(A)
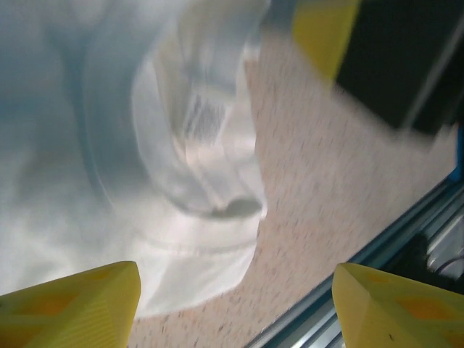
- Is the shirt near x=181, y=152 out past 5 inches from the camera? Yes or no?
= yes
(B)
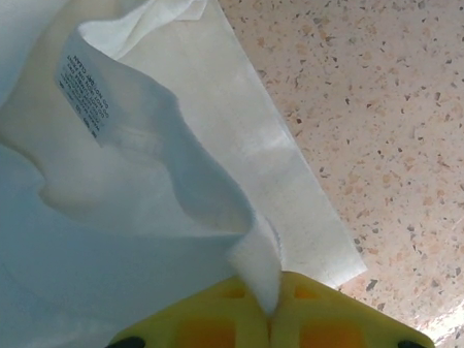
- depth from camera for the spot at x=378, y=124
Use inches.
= 6.3
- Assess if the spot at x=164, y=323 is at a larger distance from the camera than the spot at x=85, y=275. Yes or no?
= no
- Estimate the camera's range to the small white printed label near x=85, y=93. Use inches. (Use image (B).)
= 5.6
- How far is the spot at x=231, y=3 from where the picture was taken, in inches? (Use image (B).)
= 6.7
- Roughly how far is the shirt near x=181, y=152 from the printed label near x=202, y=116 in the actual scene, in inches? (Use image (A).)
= 1.1
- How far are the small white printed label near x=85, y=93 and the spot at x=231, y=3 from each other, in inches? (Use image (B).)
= 2.9
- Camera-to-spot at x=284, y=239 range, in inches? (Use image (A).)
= 9.8
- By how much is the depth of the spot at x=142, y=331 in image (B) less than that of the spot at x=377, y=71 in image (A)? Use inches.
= 1.4
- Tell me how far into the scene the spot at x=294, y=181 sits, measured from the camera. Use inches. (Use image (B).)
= 6.3
